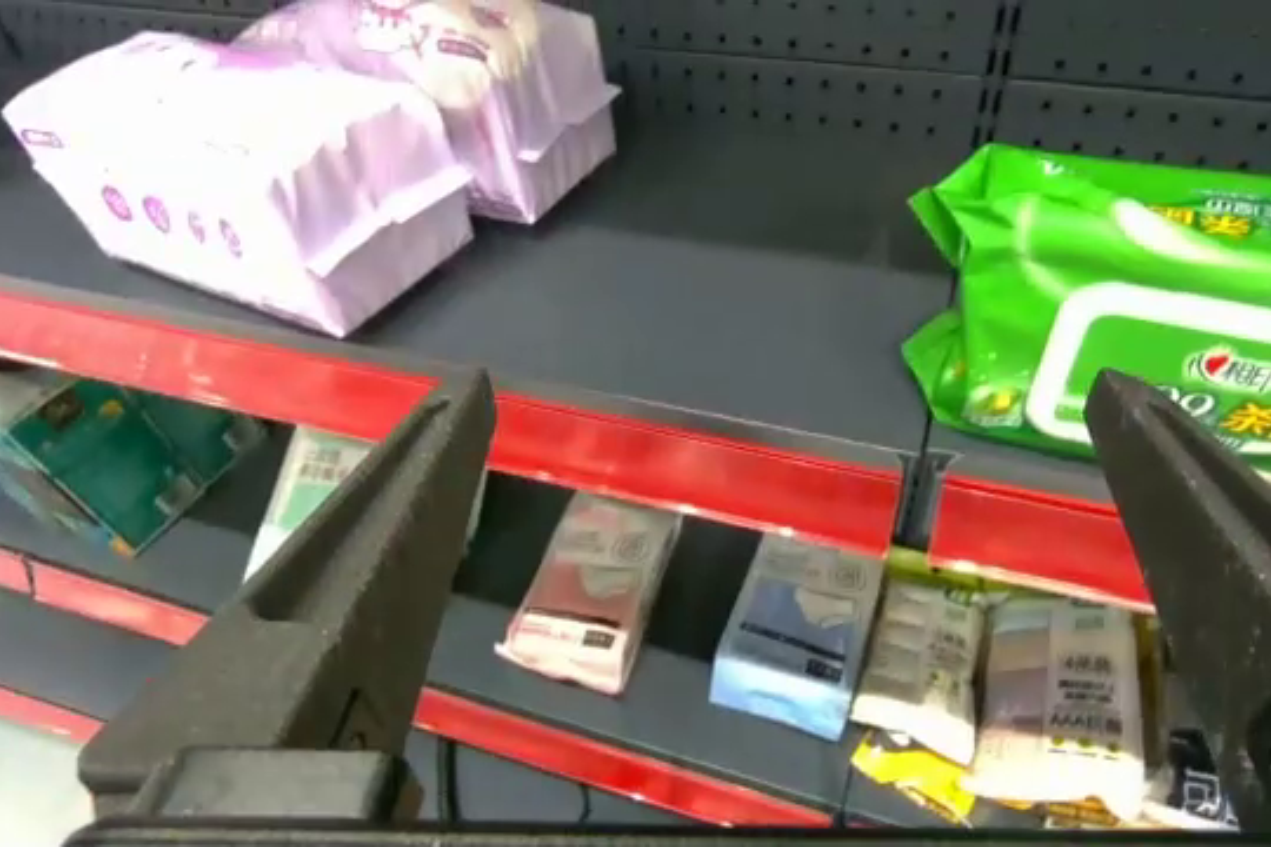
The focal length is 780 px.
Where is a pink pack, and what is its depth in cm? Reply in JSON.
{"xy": [255, 172], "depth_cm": 33.7}
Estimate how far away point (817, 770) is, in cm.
63.1
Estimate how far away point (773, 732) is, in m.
0.65
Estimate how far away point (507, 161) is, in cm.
41.2
